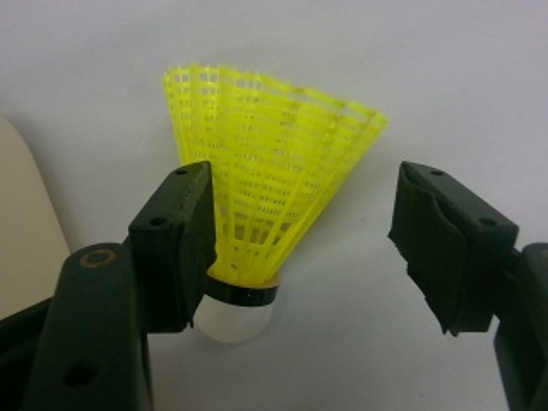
1. which one closer to camera, the white table at (516, 77) or the yellow shuttlecock at (273, 180)?
the yellow shuttlecock
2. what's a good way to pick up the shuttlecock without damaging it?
grip it gently by the rounded base so the thin skirt doesn't get crushed.
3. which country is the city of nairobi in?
kenya
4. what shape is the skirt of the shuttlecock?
it's a cone that flares out wide from the base.
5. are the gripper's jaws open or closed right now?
open
6. Camera distance of the spot at (470, 372)? (Unit: inches)
5.2 inches
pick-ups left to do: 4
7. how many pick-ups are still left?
there are 4 pick-ups left.
8. Depth estimate for the spot at (396, 134), please. (Unit: inches)
5.2 inches
